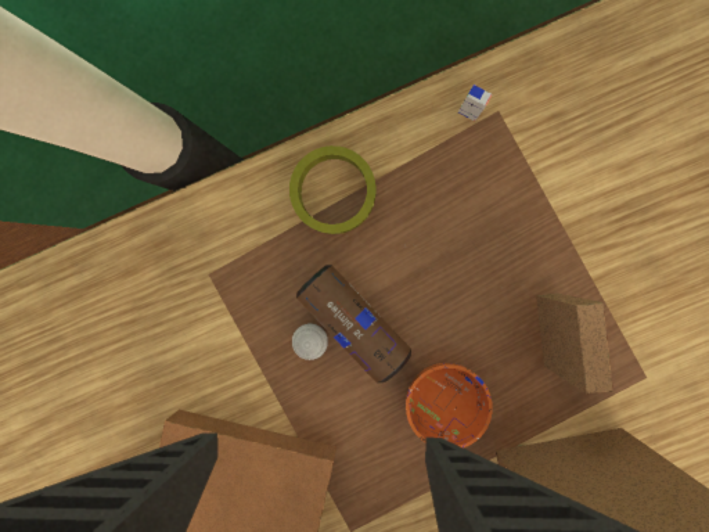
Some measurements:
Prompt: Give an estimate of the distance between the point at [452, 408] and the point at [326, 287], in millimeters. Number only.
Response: 204

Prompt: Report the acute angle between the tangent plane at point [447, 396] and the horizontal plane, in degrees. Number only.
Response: 0

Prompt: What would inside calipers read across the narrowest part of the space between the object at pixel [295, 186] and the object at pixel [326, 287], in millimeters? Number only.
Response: 35

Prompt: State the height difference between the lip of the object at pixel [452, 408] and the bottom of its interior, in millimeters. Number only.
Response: 28

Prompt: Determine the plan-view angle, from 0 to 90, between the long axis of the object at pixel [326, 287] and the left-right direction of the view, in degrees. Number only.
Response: 46

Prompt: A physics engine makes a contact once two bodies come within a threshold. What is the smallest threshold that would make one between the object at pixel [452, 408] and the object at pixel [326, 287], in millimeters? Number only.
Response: 23

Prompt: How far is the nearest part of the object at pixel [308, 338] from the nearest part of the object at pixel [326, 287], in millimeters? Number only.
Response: 5

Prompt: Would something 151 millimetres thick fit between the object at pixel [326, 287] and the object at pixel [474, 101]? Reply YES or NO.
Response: YES

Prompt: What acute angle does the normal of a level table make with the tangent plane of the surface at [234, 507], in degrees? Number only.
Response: 90

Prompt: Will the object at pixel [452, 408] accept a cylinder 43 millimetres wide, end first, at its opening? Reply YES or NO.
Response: YES

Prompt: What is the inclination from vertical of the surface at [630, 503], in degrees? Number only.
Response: 0

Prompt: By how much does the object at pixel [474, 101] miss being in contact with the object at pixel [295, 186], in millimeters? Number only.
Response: 118

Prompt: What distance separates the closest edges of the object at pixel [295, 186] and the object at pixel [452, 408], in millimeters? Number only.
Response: 174

